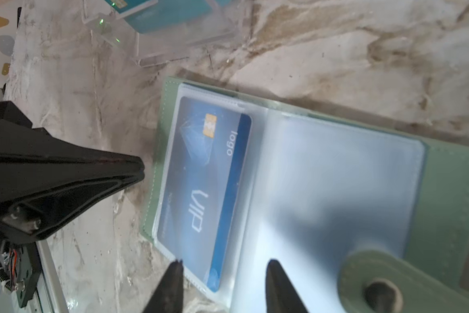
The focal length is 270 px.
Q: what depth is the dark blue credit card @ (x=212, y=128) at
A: 145 millimeters, roughly.
